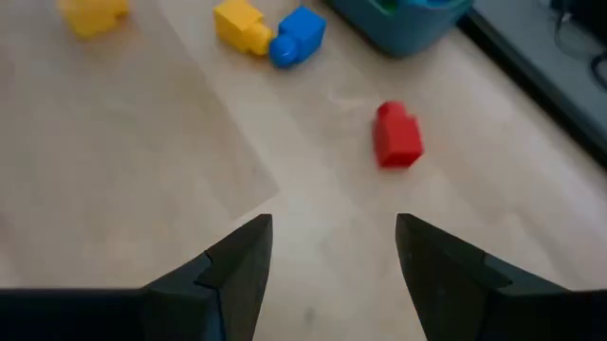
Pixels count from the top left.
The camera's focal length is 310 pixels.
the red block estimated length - 5.9 cm
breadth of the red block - 4.0 cm
